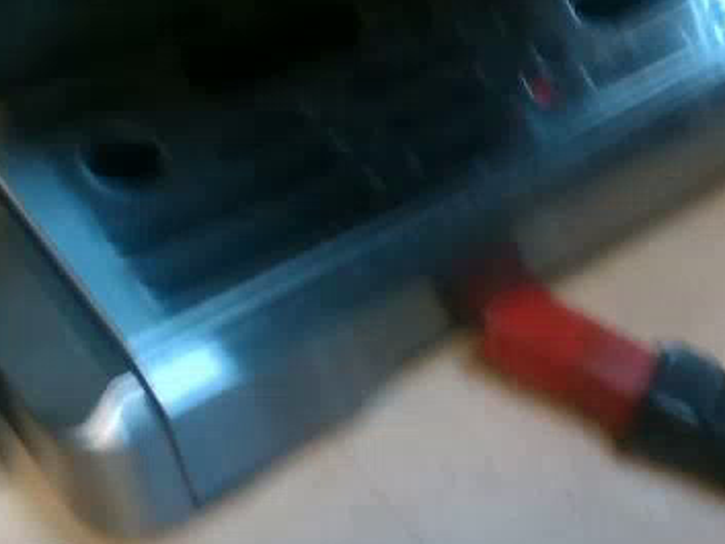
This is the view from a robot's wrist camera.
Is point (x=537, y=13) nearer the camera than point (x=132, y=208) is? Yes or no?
no
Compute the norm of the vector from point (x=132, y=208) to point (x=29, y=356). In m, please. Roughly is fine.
around 0.05 m
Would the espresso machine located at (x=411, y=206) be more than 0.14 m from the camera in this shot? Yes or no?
yes
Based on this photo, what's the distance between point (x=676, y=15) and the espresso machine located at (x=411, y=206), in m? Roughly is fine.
around 0.11 m
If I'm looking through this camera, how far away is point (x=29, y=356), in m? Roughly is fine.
around 0.30 m
